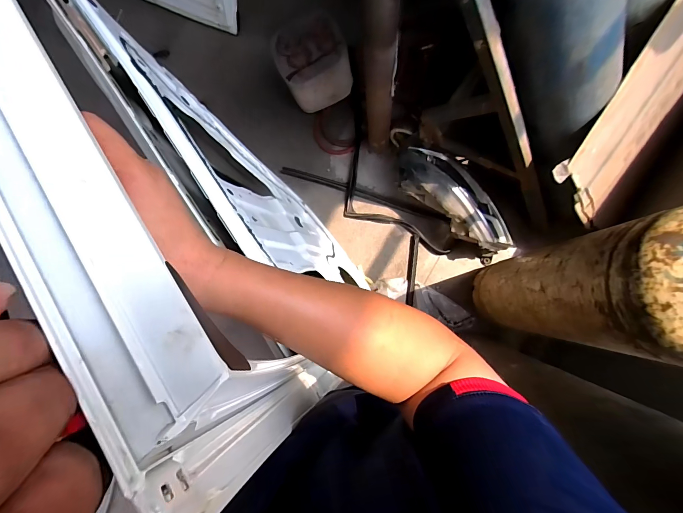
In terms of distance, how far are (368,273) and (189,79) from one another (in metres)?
1.39

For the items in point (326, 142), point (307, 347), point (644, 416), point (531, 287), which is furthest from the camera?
point (326, 142)

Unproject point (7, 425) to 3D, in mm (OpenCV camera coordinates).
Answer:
(-75, 38, 71)

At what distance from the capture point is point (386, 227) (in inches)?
55.11

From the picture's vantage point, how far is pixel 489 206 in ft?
4.02

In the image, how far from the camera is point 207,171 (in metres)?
0.62

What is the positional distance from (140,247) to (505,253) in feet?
4.52

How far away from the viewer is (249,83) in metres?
1.61

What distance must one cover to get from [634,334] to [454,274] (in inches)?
32.77

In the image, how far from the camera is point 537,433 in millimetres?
212

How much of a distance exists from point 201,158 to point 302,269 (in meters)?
0.33

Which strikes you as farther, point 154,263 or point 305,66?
point 305,66

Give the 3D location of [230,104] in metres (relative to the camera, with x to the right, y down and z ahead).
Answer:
(-0.578, -0.789, 1.654)

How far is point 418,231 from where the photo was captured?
4.506 ft

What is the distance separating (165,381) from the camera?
0.366ft

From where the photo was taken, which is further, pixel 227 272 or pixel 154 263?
pixel 227 272

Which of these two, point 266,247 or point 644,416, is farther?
point 266,247

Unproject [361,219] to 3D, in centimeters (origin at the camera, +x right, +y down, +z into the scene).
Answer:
(8.8, -16.1, 141.1)

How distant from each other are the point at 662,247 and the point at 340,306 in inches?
19.38

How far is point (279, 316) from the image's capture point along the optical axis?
0.26 metres

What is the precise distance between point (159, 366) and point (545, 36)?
0.93 m

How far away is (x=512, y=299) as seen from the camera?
90.9 centimetres

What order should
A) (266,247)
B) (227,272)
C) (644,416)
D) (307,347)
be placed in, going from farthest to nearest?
(266,247) > (644,416) > (307,347) > (227,272)
